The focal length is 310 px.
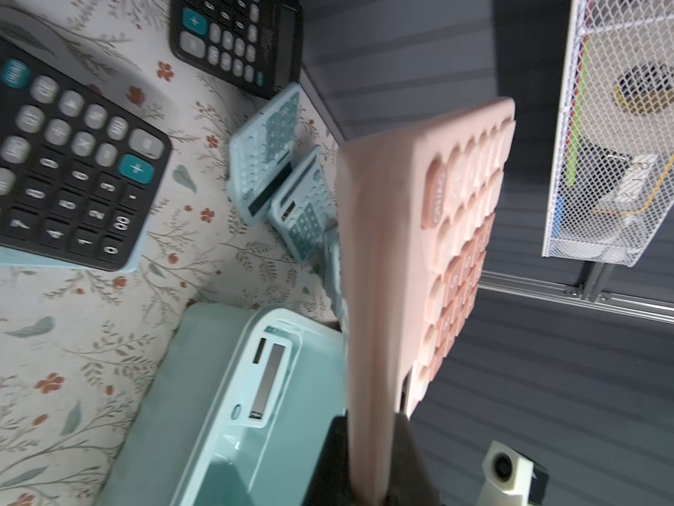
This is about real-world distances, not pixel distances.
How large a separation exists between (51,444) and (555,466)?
0.82m

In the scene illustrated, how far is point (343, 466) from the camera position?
0.236 feet

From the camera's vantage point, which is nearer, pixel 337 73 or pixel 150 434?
pixel 150 434

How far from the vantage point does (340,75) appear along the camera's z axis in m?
0.48

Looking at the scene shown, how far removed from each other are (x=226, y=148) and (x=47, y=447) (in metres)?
0.32

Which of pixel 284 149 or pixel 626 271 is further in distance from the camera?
pixel 626 271

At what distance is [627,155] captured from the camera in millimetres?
265

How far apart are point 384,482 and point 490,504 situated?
0.912ft

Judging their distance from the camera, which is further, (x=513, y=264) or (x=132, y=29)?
(x=513, y=264)

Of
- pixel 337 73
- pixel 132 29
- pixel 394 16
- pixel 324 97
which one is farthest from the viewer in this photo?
pixel 324 97

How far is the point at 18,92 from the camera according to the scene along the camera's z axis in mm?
221

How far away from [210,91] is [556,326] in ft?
2.77

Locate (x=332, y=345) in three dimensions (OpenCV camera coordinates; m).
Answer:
(-0.004, 0.122, 0.433)

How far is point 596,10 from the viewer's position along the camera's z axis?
0.19m

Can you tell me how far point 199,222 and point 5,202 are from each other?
0.541ft

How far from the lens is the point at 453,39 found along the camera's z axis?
0.36 m

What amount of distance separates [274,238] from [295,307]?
0.398 ft

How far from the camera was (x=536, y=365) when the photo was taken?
2.298 feet

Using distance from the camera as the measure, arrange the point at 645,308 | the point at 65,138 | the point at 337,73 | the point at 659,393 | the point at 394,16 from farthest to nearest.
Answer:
1. the point at 645,308
2. the point at 659,393
3. the point at 337,73
4. the point at 394,16
5. the point at 65,138

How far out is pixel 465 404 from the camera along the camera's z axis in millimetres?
740

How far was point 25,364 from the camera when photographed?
0.28m

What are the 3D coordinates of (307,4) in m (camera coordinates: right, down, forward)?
(-0.036, -0.303, 0.409)

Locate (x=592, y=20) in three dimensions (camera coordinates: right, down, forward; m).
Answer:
(0.171, -0.146, 0.192)
